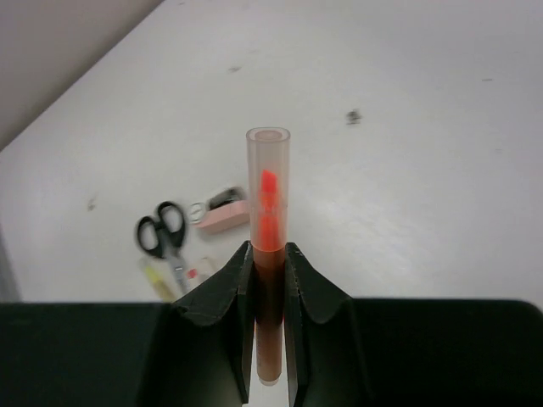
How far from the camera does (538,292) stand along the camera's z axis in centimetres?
24.3

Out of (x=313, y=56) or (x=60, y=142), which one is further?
(x=60, y=142)

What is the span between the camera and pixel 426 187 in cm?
30.5

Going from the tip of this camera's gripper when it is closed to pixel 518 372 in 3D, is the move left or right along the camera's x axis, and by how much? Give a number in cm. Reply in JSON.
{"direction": "right", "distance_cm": 2.2}

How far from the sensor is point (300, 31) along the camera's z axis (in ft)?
1.499

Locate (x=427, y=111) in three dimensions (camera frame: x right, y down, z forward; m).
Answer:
(0.162, -0.092, 0.338)

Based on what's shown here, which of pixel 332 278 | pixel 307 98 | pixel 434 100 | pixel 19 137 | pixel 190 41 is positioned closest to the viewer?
pixel 332 278

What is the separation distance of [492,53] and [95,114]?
550mm

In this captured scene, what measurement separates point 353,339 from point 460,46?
42.1cm

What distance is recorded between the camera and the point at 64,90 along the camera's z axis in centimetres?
62.7

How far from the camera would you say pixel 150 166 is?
44.2 cm

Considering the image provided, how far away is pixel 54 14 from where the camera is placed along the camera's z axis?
21.69 inches

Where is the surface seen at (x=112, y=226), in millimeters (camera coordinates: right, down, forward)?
(-197, 31, 419)

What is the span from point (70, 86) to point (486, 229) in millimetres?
678

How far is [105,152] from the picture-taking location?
0.489 metres

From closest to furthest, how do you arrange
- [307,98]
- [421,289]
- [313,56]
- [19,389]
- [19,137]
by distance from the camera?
[19,389], [421,289], [307,98], [313,56], [19,137]

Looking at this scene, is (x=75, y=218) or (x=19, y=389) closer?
(x=19, y=389)

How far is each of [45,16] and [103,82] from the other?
131 millimetres

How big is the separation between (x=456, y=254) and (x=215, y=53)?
42.1 cm

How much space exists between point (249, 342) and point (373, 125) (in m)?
0.295

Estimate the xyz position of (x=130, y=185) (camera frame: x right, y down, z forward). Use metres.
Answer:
(-0.183, -0.022, 0.441)

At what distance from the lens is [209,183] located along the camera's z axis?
0.395m

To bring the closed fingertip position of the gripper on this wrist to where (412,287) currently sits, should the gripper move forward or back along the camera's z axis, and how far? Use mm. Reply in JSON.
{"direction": "forward", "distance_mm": 125}

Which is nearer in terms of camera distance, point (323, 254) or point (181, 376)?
point (181, 376)

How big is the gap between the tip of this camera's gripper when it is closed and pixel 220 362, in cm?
9.3

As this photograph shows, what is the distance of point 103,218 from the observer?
1.415 ft

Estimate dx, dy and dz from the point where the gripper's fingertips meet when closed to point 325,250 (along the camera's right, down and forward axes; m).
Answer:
(0.053, 0.024, 0.164)
